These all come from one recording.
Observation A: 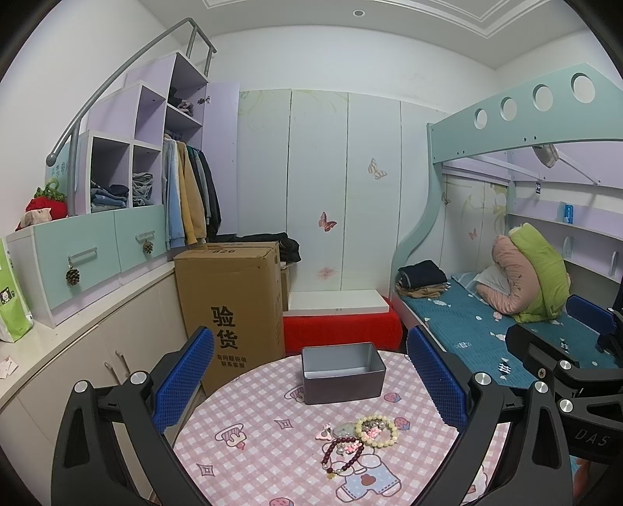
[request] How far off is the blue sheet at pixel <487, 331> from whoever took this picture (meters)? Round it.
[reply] 1.0
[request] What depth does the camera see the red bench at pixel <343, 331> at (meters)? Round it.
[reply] 1.5
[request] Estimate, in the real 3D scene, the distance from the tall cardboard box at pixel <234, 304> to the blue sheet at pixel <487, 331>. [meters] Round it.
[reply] 1.3
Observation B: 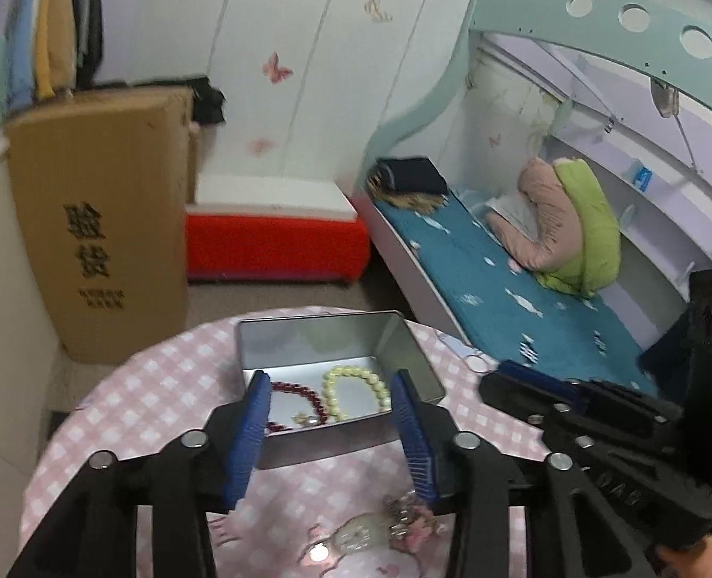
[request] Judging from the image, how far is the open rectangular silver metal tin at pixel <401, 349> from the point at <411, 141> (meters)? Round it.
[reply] 1.5
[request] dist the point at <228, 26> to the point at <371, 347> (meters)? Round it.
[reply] 1.3
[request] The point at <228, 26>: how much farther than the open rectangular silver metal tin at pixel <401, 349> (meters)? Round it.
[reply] 0.6
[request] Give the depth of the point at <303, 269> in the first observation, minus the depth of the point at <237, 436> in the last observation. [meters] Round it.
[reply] 1.7
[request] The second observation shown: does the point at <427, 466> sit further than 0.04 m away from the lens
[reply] yep
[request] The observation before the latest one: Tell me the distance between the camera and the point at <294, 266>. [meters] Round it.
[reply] 1.7
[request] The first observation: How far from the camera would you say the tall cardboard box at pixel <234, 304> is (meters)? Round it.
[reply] 1.0
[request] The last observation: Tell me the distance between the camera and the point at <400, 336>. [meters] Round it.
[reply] 0.3
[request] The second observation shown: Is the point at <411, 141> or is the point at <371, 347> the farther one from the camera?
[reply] point at <411, 141>
